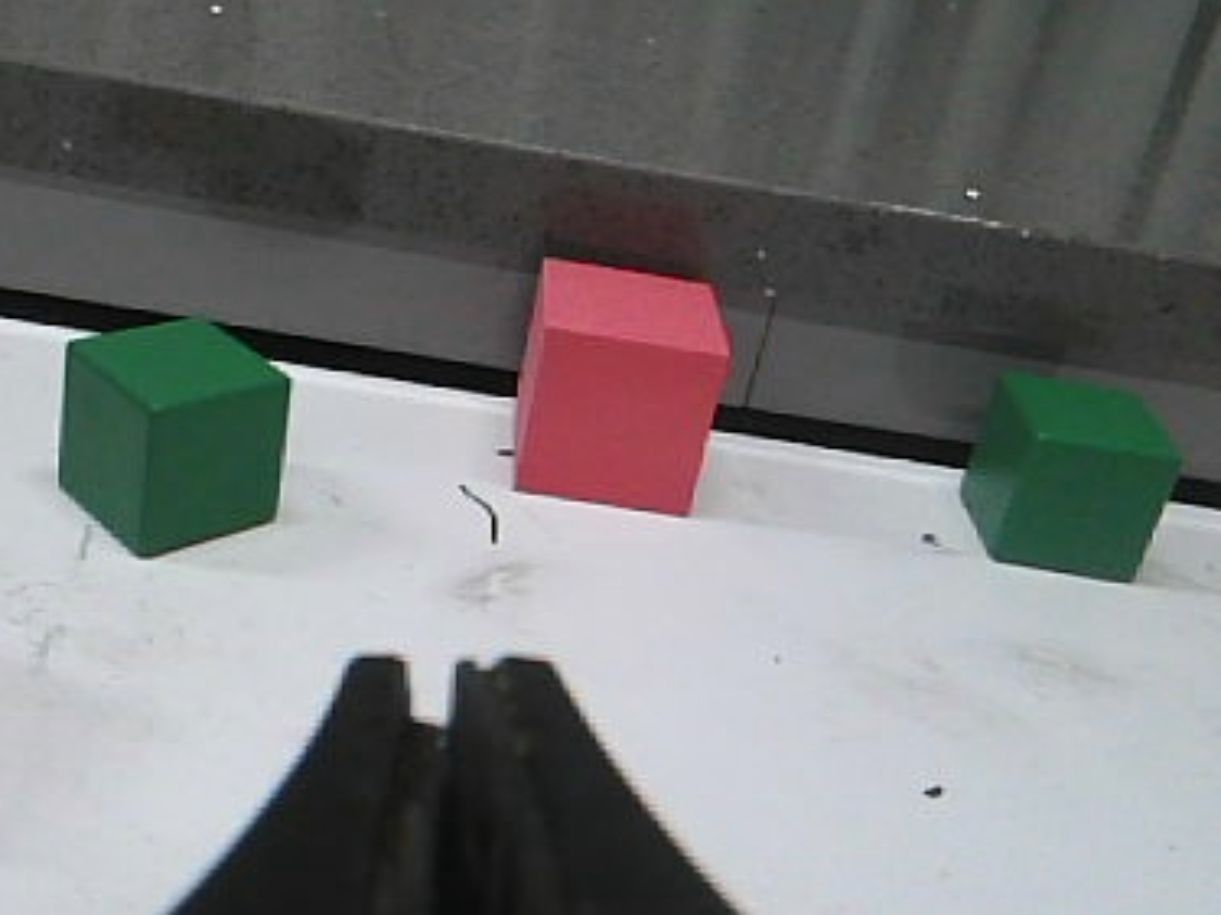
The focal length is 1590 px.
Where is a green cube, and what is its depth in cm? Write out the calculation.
Location: (174, 415)
Endpoints: (174, 323), (174, 545)
Span in the image = 545 - 323 = 222 px
Real span ≈ 6.6 cm
Distance = focal length × real span / span in the image = 1590 × 6.6 / 222 = 47.3 cm
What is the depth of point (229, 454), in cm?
45.7
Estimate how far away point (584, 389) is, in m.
0.506
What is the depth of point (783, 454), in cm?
57.8
